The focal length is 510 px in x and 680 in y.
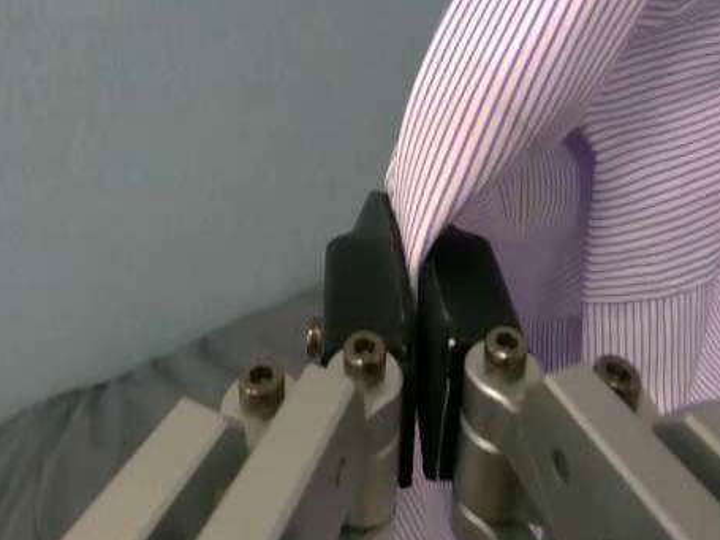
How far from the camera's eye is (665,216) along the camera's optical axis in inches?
5.98

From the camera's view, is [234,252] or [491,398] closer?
[491,398]

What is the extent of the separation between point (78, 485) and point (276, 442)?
1.501ft

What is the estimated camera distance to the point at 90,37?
38.0 cm

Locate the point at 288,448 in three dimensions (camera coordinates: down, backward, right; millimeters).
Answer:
(18, -71, -10)

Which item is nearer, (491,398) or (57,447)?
(491,398)

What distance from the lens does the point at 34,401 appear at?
21.99 inches

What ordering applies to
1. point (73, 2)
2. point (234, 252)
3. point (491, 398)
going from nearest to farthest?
point (491, 398) < point (73, 2) < point (234, 252)

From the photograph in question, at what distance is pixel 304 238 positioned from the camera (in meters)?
0.509

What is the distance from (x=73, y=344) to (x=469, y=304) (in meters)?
0.537

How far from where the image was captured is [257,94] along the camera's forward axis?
0.426m

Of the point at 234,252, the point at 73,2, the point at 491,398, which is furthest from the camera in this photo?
the point at 234,252

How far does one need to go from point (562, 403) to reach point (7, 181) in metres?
0.489

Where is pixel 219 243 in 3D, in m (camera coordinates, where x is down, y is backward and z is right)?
(-0.020, -0.497, -0.138)

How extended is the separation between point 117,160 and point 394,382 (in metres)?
0.414

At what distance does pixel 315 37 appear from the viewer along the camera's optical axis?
410 mm

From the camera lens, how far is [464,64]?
11.3 centimetres

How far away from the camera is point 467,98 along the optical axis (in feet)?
0.369

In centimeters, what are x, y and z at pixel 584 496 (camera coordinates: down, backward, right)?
(2.4, -7.5, 3.2)

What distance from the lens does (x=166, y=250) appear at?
49.2 centimetres

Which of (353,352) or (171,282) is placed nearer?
(353,352)

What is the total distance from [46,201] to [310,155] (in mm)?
237

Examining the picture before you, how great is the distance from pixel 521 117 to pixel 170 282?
462 millimetres
